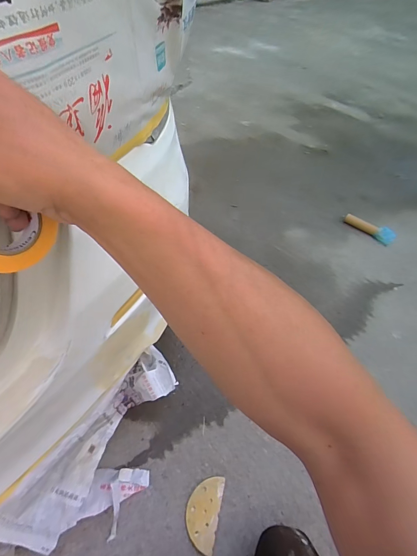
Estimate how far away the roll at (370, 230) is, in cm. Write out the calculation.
Endpoints: (347, 214), (393, 241)
Physical size ≈ 21.1 cm
Size in pixels = sqrt((393 - 347)^2 + (241 - 214)^2) = 53 px
Focal length ≈ 310 px
Depth = focal length * physical size / size in pixels = 310 * 21.1 / 53 = 123.4 cm
